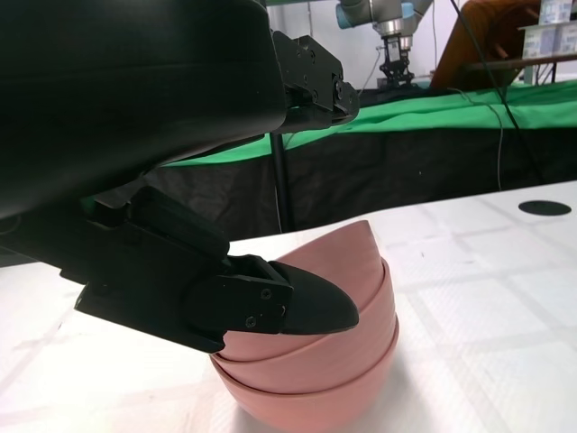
I need to know which is nearer the camera, the spot at pixel 344,139 or the pink bowls near 315,362. -> The pink bowls near 315,362 is nearer the lens.
I need to know which is nearer the camera, the spot at pixel 229,378 or the spot at pixel 414,356. -> The spot at pixel 229,378 is nearer the lens.
I need to know which is nearer the camera, the spot at pixel 239,176 or the spot at pixel 530,264. -> The spot at pixel 530,264 is nearer the lens.
I need to know which is nearer the camera, the spot at pixel 176,308 or the spot at pixel 322,16. -> The spot at pixel 176,308 is nearer the lens.
How far is it from the pink bowls near 315,362 over to the spot at pixel 176,308? -> roughly 10.0cm
